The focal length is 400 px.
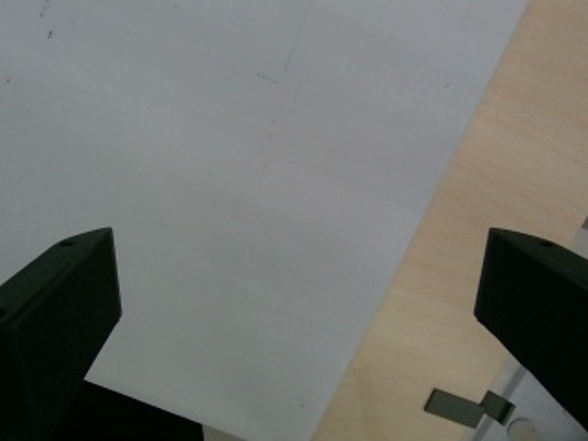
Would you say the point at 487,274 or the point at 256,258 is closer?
the point at 487,274

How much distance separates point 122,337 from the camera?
0.989ft

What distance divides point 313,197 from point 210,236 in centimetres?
8.1

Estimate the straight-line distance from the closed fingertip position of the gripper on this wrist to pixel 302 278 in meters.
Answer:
0.193

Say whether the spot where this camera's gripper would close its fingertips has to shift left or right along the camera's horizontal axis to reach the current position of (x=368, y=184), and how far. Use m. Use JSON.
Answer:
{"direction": "right", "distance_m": 0.054}

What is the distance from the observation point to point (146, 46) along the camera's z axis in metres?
0.267

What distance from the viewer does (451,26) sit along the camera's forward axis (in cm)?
27.8

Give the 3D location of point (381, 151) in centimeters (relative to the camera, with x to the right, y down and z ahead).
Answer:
(6.1, -4.9, 28.9)

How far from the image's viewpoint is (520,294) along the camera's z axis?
88 mm

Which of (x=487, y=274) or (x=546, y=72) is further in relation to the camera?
(x=546, y=72)

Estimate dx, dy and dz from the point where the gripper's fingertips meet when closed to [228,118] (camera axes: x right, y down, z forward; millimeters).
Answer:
(-45, -78, 166)

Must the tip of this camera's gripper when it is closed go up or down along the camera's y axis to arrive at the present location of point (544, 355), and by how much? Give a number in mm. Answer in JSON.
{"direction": "down", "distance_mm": 20}

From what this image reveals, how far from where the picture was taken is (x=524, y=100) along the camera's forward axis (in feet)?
1.004

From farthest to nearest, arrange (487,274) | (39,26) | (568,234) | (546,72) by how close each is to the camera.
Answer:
(568,234) > (546,72) > (39,26) > (487,274)

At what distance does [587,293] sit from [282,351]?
0.859ft

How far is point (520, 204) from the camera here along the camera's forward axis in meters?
0.321

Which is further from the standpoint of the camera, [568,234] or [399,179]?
[568,234]

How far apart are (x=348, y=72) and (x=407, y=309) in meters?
0.189

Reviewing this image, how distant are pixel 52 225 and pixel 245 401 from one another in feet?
0.667

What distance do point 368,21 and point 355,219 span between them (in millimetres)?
136

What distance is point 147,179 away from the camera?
0.926ft

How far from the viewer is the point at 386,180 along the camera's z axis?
0.961 ft

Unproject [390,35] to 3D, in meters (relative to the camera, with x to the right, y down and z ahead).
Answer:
(0.064, -0.125, 0.276)

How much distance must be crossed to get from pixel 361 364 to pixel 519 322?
0.267 meters

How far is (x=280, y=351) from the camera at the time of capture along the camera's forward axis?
311mm

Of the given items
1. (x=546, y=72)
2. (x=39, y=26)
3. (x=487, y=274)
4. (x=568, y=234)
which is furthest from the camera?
(x=568, y=234)

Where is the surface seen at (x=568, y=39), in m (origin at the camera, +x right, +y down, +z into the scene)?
(0.194, -0.129, 0.300)
